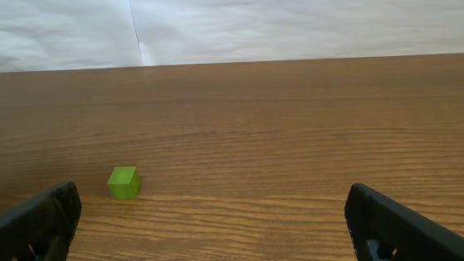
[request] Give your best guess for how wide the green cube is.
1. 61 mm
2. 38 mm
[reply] 2
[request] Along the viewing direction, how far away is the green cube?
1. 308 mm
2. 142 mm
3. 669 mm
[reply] 1
